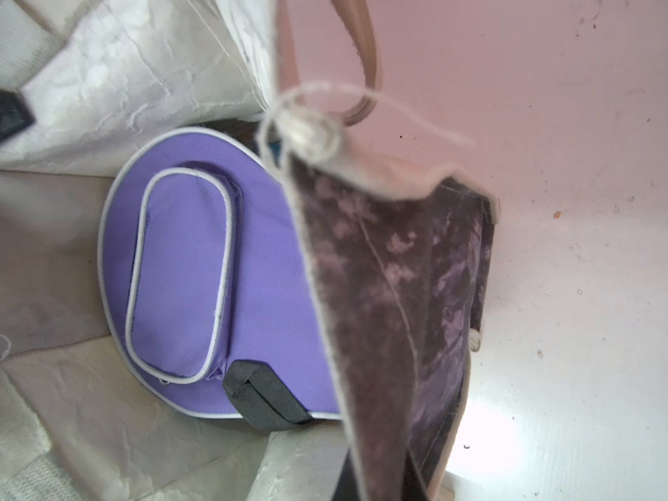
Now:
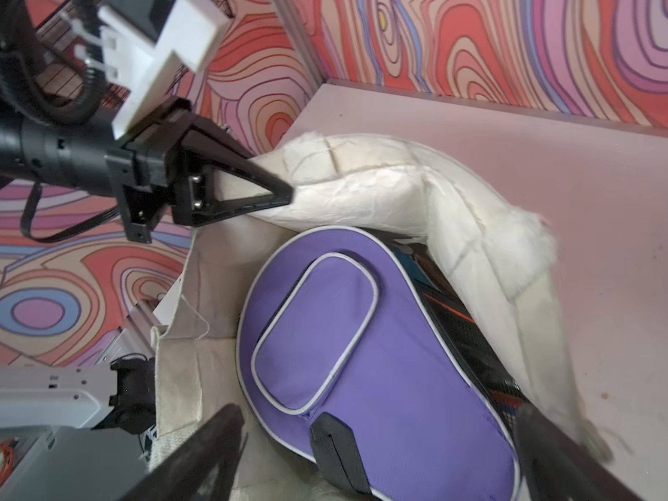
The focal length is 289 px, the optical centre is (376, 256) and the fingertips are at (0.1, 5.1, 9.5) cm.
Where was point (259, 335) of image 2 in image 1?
[125, 316]
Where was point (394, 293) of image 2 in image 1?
[251, 186]
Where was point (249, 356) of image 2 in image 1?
[124, 345]
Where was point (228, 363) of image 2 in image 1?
[106, 364]
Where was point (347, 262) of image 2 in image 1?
[180, 175]
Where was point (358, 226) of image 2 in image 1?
[182, 124]
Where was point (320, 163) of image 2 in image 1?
[13, 26]
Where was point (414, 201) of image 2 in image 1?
[205, 38]
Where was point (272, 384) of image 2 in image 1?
[162, 361]
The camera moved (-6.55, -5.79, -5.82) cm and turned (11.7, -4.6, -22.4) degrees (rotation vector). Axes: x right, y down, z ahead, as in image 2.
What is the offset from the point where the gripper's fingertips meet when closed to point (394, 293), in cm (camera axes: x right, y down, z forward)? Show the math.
Match in image 1: (251, 186)
Lens distortion: small
Without the rotation = (251, 186) rotated by (-11.7, 4.6, 22.4) degrees = (304, 211)
Parallax in x = 304 - 394 = -90 px
Pixels from centre = 304 - 376 = -72 px
Depth = (focal length * move right - pixels from centre * move ahead) / parallax = (289 * (-6.55) - (-72) * (-5.82)) / (-90) = (-1892.95 - 419.04) / (-90) = -2311.99 / (-90) = 25.7 cm
Right of the camera ~ 1.6 cm
Down from the camera ~ 3.1 cm
Offset = (right, down, depth) - fingertips = (1.6, 3.1, 25.7) - (0.1, 5.1, 9.5) = (1.5, -2.0, 16.2) cm
Between the fingers? no
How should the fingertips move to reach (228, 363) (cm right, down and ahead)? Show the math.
Match in image 1: (106, 364)
Lens distortion: small
Without the rotation = (106, 364) rotated by (-11.7, 4.6, 22.4) degrees = (101, 314)
Parallax in x = 101 - 228 = -127 px
Pixels from centre = 101 - 376 = -275 px
Depth = (focal length * move right - pixels from centre * move ahead) / parallax = (289 * (-6.55) - (-275) * (-5.82)) / (-127) = (-1892.95 - 1600.5) / (-127) = -3493.45 / (-127) = 27.5 cm
Right of the camera ~ -14.1 cm
Down from the camera ~ 9.5 cm
Offset = (right, down, depth) - fingertips = (-14.1, 9.5, 27.5) - (0.1, 5.1, 9.5) = (-14.2, 4.4, 18.0) cm
Between the fingers? no
